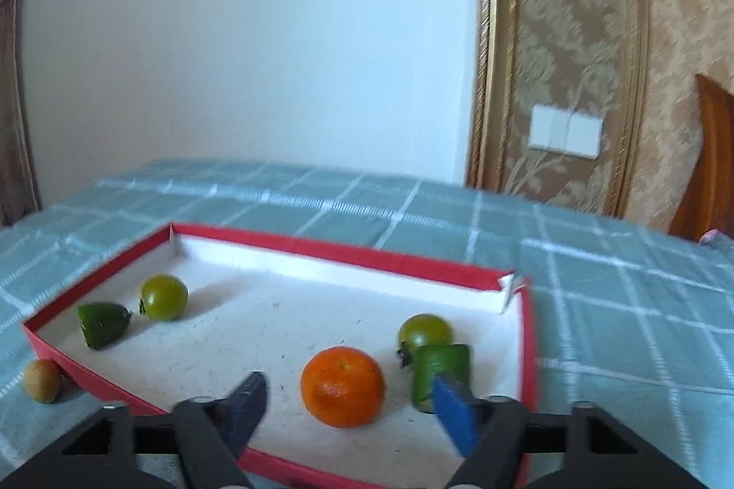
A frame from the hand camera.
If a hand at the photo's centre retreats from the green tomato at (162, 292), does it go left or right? Right.
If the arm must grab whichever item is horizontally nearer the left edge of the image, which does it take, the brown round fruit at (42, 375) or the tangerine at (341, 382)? The brown round fruit.
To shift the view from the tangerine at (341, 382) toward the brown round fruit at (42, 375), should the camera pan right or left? Left.
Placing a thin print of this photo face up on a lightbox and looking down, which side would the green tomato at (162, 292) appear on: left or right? Left.
